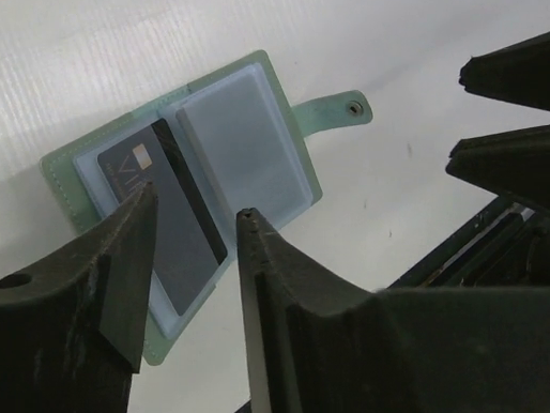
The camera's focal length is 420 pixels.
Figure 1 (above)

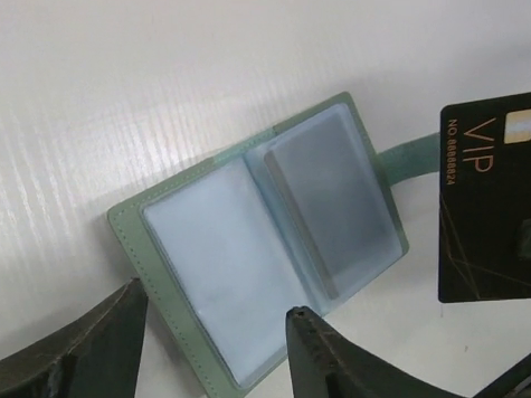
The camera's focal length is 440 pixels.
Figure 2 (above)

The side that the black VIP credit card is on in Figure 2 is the right.
